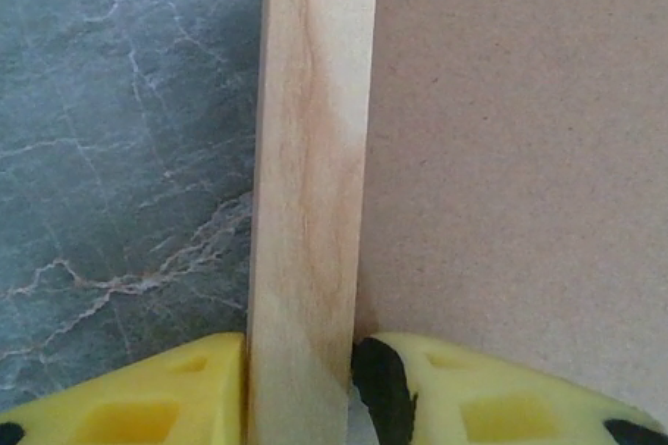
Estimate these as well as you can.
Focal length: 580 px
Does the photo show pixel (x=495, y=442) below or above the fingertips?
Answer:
below
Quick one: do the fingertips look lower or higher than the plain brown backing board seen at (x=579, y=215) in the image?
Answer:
lower
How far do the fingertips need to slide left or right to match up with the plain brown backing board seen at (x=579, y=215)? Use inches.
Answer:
right: 1.8 inches
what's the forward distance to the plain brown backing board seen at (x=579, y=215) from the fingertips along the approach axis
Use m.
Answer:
around 0.020 meters
